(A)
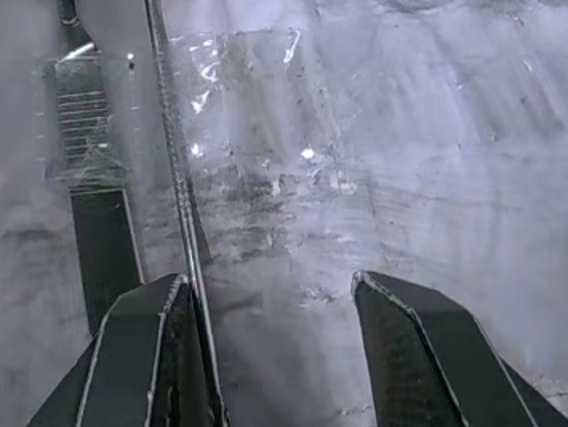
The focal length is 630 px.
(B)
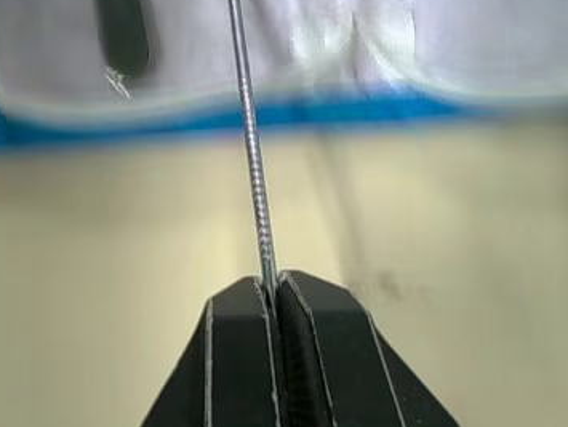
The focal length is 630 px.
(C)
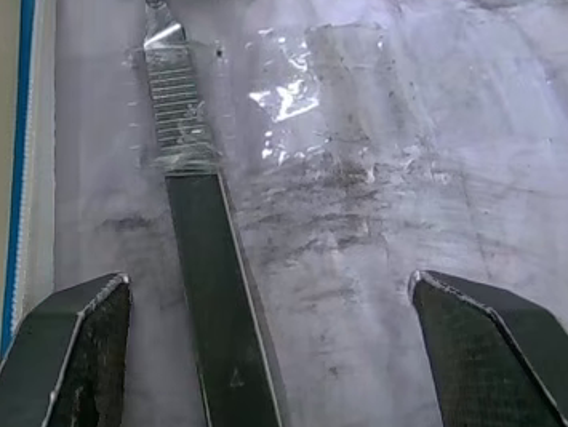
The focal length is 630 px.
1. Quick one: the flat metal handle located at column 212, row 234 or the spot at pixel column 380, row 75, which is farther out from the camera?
The spot at pixel column 380, row 75
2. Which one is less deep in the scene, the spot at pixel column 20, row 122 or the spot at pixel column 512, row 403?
The spot at pixel column 512, row 403
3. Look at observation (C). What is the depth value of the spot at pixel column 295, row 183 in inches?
4.6 inches
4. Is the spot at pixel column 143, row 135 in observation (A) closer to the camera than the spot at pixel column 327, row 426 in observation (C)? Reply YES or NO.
NO
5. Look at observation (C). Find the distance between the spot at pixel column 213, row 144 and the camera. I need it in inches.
4.7 inches
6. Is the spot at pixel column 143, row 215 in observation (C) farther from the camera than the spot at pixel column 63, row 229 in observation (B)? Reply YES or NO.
NO
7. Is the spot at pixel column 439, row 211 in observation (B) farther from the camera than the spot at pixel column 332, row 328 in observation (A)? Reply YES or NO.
YES
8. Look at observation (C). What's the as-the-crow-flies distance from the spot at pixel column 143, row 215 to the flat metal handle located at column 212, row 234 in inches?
0.5 inches
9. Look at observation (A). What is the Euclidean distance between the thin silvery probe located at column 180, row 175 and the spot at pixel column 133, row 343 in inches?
2.0 inches
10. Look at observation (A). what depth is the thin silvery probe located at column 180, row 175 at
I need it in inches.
4.5 inches
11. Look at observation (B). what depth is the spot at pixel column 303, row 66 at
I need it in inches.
5.7 inches
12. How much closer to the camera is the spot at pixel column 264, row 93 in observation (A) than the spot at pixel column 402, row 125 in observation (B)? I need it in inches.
0.8 inches
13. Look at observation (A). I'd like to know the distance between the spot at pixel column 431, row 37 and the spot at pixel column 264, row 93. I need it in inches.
1.6 inches
